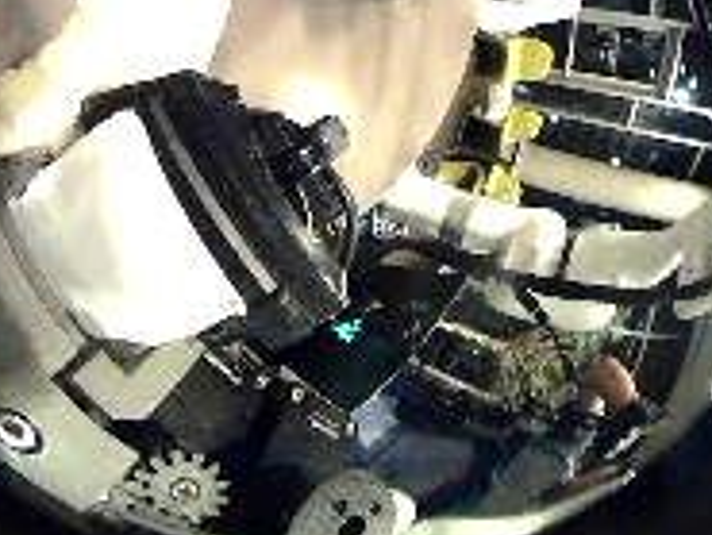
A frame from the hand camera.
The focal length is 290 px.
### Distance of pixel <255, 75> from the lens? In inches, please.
The depth of pixel <255, 75> is 6.3 in.

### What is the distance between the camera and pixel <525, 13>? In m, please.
Relative to the camera, pixel <525, 13> sits at a depth of 0.654 m.

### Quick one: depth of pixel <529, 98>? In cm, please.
From the viewpoint of this photo, pixel <529, 98> is 349.8 cm away.

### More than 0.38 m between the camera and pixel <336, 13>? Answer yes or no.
No

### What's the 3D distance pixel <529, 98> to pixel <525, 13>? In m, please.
In the real scene, pixel <529, 98> and pixel <525, 13> are separated by 3.689 m, point to point.

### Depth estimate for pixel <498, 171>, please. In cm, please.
The z-distance from the camera to pixel <498, 171> is 339.4 cm.

